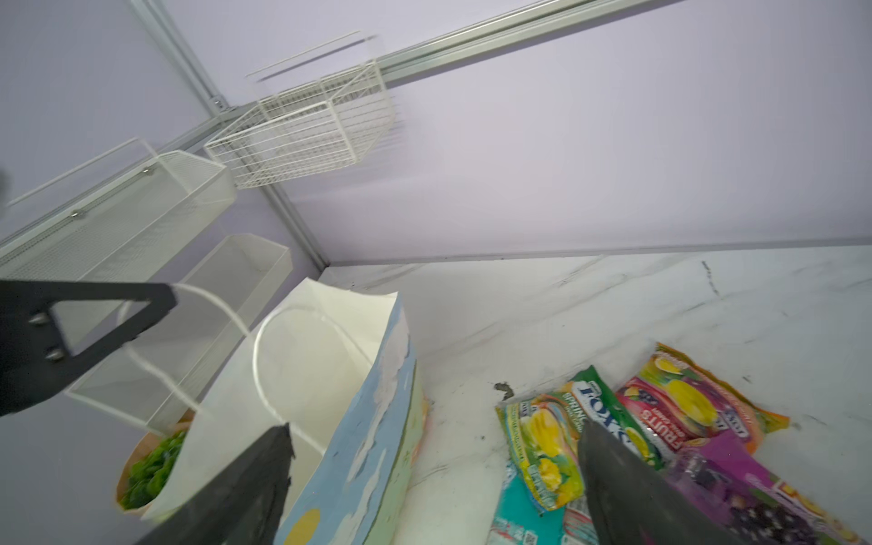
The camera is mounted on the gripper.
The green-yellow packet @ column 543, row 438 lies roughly 34.1 centimetres from the fingertips.
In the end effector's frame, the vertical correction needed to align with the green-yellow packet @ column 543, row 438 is 25.5 centimetres down.
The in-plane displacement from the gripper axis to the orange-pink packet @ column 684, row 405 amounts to 29.5 centimetres to the right and 21.0 centimetres down.
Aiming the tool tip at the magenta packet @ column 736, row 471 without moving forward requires 27.7 centimetres to the right and 19.3 centimetres down.
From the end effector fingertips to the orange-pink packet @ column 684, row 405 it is 40.9 centimetres.
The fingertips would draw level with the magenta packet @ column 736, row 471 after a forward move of 11.0 centimetres.
